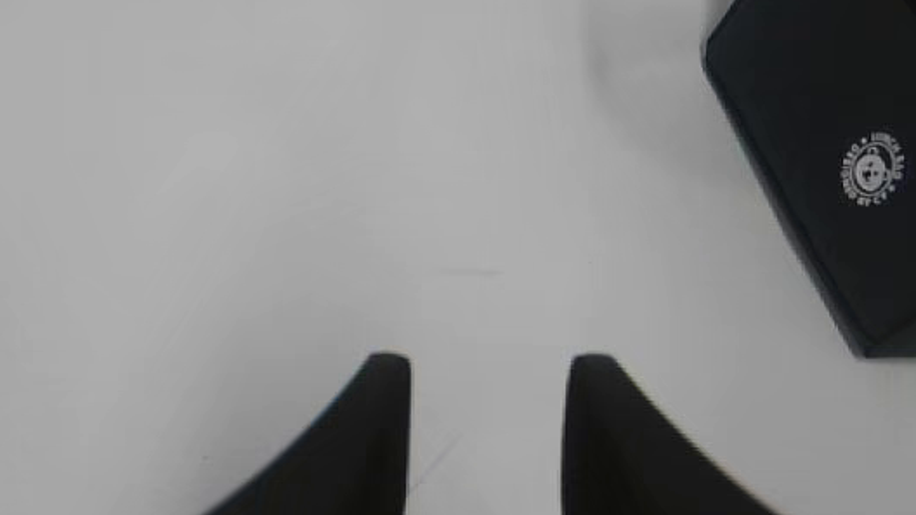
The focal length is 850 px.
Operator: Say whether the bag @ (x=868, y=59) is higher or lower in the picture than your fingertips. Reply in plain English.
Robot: In the picture, the bag @ (x=868, y=59) appears higher than the fingertips.
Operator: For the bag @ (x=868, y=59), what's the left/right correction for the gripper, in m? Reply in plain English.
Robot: Centering the tool tip on the bag @ (x=868, y=59) calls for a sideways translation of 0.166 m right.
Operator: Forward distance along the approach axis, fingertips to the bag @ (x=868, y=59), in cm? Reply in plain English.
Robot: Along the gripper's pointing direction, the bag @ (x=868, y=59) lies ahead of the fingertips by 27.2 cm.
